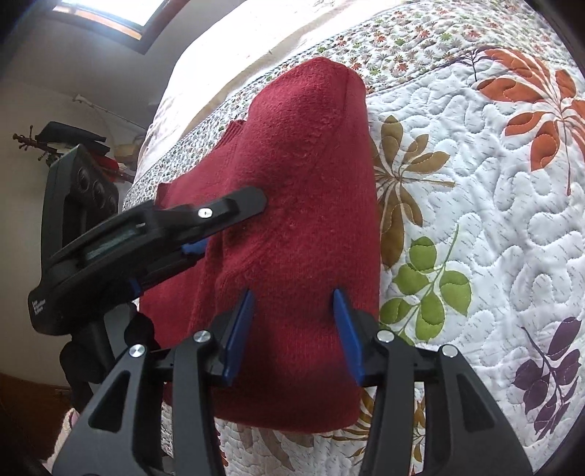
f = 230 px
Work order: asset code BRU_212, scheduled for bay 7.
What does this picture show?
Black robot grippers are at a piece of dark red fabric lying on white quilted bedding with a leaf print.
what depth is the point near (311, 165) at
13.1 cm.
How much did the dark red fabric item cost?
The photo can't tell us what the dark red fabric item cost.
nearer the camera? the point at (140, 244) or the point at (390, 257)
The point at (140, 244).
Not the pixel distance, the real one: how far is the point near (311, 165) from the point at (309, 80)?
7.4 cm.
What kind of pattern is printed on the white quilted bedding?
It has a pattern of leaves on stems in several colours.
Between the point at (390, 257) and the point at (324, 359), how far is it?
8.1 cm.
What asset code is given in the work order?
The asset code is BRU_212.
